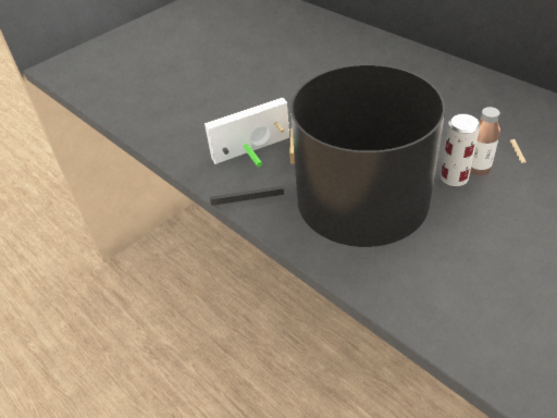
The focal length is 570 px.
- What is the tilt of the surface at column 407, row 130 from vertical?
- 0 degrees
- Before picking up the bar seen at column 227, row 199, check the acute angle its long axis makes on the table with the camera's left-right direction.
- 8 degrees
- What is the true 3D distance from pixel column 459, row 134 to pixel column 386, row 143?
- 0.16 m
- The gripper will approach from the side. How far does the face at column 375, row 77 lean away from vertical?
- 0 degrees
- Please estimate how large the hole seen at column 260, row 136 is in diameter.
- 0.05 m
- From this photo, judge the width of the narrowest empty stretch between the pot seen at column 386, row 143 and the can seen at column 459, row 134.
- 0.03 m
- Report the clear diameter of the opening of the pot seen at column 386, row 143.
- 0.24 m
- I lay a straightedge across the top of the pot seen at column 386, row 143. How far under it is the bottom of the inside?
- 0.21 m
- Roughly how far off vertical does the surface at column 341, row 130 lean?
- 0 degrees
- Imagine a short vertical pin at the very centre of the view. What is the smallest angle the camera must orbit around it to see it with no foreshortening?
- 44 degrees
